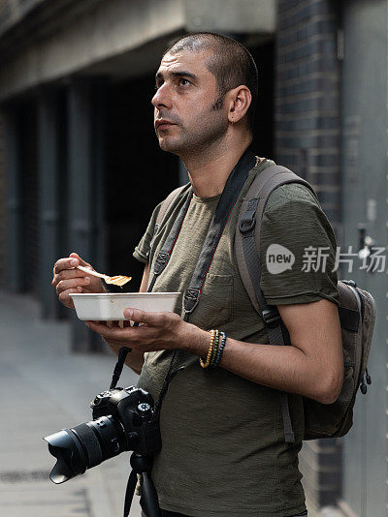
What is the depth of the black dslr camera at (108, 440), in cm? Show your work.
Edges: (47, 445), (157, 418)
Real size ≈ 27.3 cm
Size in pixels = √((157 - 47)² + (445 - 418)²) = 113 px
Focal length ≈ 1160 px
Depth = focal length · real size / size in pixels = 1160 · 27.3 / 113 = 280.2 cm
